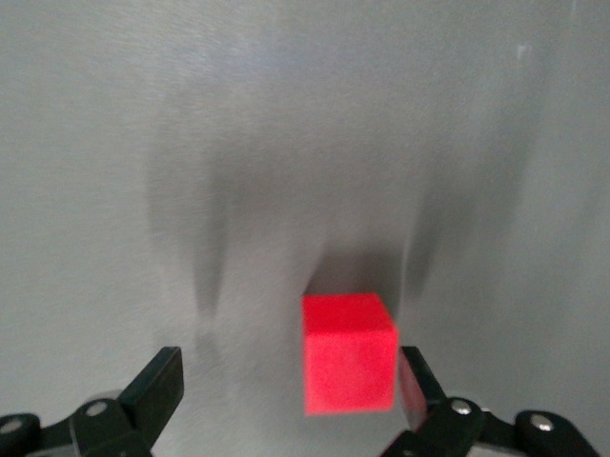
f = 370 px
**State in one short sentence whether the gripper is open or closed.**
The gripper is open.

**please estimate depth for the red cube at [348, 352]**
12.8 cm

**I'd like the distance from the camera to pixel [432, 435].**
8.8 cm

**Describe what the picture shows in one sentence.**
A red cube sits on a plain grey surface between the two black fingers of a gripper, closer to the right finger, with soft shadows behind it.

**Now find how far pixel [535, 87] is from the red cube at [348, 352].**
12.3 cm

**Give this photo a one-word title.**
Cube

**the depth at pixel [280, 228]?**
14.8 cm

